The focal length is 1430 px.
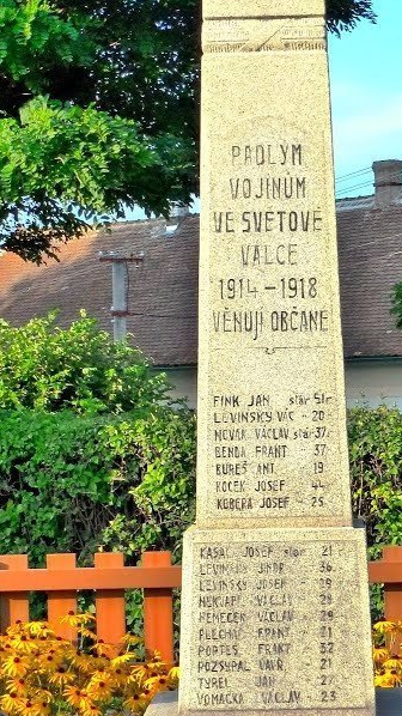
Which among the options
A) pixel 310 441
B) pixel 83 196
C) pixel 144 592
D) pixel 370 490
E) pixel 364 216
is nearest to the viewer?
pixel 310 441

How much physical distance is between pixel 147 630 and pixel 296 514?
3.07 m

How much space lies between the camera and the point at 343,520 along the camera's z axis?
4700 mm

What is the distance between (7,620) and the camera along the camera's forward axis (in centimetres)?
777

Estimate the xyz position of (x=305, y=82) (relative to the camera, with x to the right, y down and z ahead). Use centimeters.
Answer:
(35, -92, 481)

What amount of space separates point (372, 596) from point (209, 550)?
4.39 m

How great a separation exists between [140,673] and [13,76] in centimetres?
1205

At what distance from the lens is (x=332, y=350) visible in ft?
15.5

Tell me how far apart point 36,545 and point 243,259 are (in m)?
4.77

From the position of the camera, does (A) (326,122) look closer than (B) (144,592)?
Yes

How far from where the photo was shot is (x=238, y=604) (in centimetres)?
466

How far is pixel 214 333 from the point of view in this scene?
477cm

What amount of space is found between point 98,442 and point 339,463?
442 cm

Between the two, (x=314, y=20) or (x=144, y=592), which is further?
(x=144, y=592)

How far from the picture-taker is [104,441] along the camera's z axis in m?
8.97

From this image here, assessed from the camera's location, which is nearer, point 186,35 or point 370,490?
point 370,490

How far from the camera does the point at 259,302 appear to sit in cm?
475

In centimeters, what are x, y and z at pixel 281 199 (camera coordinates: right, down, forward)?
(27, -53, 477)

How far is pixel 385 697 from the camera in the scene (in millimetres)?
5037

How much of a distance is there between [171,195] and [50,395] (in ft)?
24.2

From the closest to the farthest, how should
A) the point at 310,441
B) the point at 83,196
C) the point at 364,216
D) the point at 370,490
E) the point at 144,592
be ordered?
the point at 310,441 < the point at 144,592 < the point at 370,490 < the point at 83,196 < the point at 364,216

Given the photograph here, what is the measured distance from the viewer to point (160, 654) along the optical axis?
7184 millimetres

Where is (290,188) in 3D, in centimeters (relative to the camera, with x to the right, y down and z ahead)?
(30, -56, 478)
